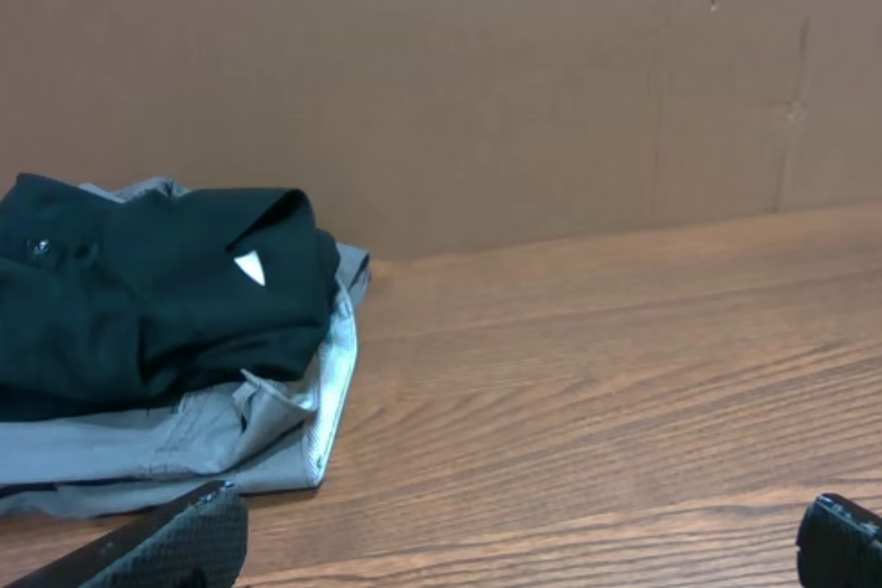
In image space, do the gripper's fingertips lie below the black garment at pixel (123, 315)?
yes

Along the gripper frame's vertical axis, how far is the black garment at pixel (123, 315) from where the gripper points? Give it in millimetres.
down 75

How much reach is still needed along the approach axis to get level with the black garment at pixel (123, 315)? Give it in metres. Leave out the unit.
0.221

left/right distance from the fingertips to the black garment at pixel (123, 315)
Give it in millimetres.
left 229

